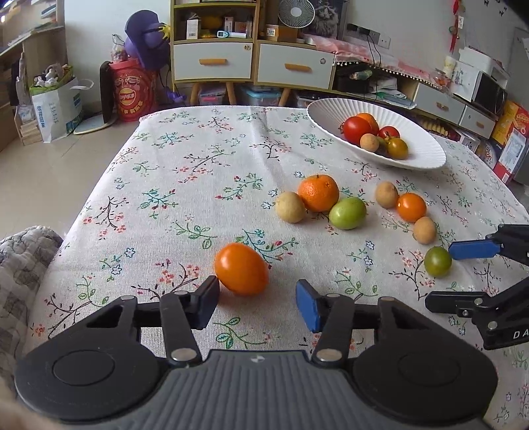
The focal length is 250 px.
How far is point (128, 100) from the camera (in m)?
1.024
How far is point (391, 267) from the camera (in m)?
0.185
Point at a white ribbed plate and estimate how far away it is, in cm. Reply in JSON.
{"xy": [327, 114], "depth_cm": 33.4}
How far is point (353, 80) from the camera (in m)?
1.015
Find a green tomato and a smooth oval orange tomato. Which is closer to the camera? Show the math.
Green tomato: at (438, 260), depth ≈ 16.9 cm
Smooth oval orange tomato: at (241, 269), depth ≈ 14.5 cm
Compare the depths: 14.5 < 16.9
Answer: smooth oval orange tomato
